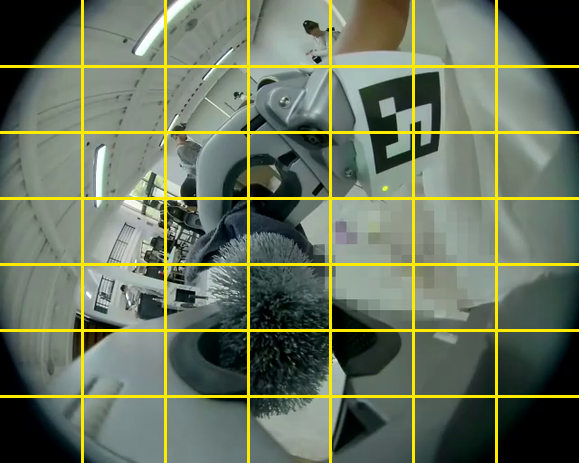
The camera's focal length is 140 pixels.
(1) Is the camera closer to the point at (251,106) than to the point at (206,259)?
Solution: Yes.
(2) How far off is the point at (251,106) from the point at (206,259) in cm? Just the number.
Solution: 10.6
